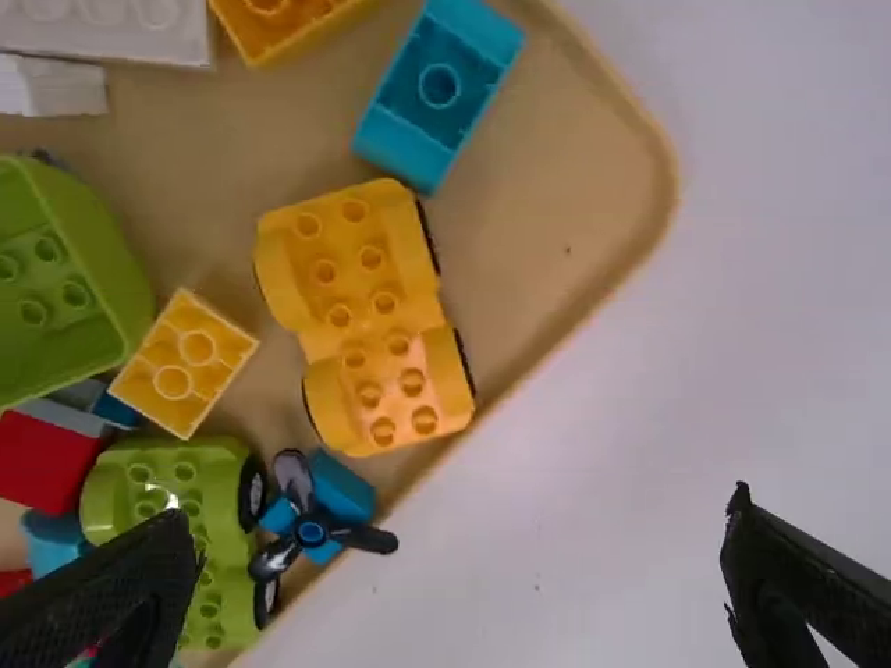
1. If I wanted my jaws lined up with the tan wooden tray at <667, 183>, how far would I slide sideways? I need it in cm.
Right by 7.8 cm.
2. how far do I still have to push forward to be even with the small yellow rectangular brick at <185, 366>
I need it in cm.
Approx. 9.8 cm.
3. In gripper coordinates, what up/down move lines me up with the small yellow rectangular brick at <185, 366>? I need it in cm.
Down by 2.1 cm.
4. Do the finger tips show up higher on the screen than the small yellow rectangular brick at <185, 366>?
No.
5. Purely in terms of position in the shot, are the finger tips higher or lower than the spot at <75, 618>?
Higher.
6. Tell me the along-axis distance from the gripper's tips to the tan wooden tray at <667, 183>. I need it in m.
Approx. 0.138 m.
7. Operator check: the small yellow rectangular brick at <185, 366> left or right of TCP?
Left.
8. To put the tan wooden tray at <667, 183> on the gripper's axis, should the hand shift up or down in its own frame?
Up.
